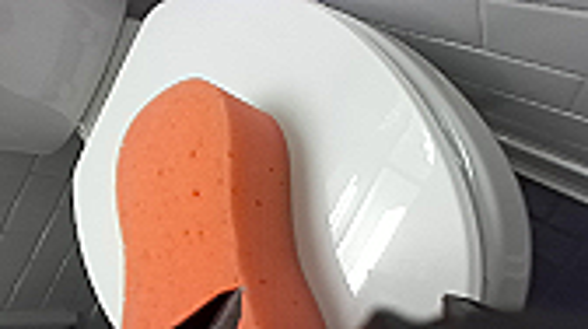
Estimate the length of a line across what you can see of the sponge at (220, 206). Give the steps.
Real span ≈ 11.5 cm
Endpoints: (121, 212), (288, 202)
Apparent span = √((288 − 121)² + (212 − 202)²) = 167 px
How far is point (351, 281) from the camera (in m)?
0.180
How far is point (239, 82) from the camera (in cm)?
27.0
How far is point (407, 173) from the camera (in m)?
0.175
